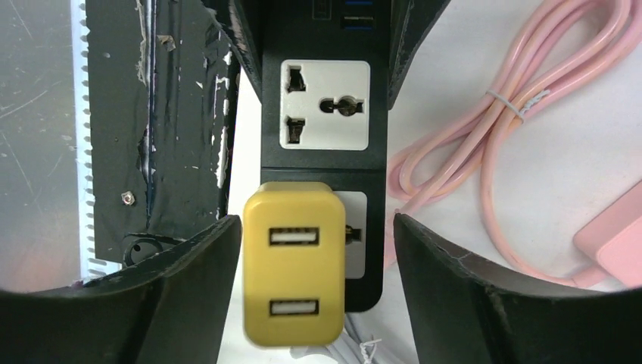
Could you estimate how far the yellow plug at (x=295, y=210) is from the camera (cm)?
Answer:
8
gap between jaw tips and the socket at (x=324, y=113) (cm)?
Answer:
5
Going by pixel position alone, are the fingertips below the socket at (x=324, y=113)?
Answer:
yes
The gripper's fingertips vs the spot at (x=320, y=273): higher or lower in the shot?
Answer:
higher
